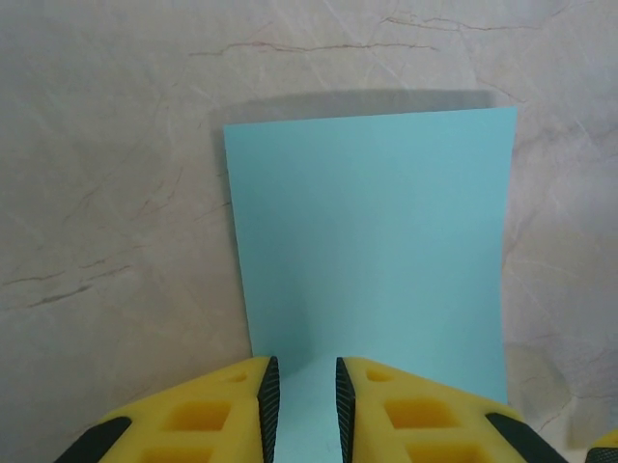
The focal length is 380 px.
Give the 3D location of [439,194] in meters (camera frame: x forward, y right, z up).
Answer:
(0.116, 0.042, 0.012)

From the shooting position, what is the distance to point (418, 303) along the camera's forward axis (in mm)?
117

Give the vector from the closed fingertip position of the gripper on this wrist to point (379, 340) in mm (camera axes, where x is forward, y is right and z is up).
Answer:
(17, 21, 4)

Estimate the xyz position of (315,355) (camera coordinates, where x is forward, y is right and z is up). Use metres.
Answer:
(0.099, 0.003, -0.032)

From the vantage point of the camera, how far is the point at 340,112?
0.319 ft

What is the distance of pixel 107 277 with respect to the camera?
0.074m

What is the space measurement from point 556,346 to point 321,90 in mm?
151

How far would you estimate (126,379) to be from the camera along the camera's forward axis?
0.255 feet

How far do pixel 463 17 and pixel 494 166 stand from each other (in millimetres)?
48

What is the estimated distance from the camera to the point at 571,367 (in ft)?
0.558

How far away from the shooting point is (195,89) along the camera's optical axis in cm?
7.9

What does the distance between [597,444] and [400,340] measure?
0.429 feet

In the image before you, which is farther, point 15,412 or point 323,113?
point 323,113

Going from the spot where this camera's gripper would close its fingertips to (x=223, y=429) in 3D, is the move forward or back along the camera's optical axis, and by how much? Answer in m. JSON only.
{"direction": "back", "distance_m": 0.034}

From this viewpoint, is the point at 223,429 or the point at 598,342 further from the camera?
the point at 598,342

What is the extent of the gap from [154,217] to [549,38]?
0.153 meters

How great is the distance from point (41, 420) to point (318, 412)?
63mm

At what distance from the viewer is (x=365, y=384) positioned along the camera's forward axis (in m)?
0.073

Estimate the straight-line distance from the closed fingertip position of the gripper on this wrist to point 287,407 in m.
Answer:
0.012

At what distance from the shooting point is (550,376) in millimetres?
162

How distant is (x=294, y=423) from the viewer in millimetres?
98

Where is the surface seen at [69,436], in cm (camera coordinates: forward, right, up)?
(7.3, -4.6, -4.0)

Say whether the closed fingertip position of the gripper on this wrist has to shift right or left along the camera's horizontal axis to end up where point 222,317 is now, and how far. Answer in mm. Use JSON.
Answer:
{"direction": "left", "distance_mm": 19}

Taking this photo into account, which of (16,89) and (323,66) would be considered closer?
(16,89)

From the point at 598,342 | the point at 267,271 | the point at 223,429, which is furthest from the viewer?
the point at 598,342

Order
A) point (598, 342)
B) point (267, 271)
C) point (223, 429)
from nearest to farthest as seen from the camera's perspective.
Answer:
point (223, 429) < point (267, 271) < point (598, 342)

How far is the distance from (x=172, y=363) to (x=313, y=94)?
0.231 ft
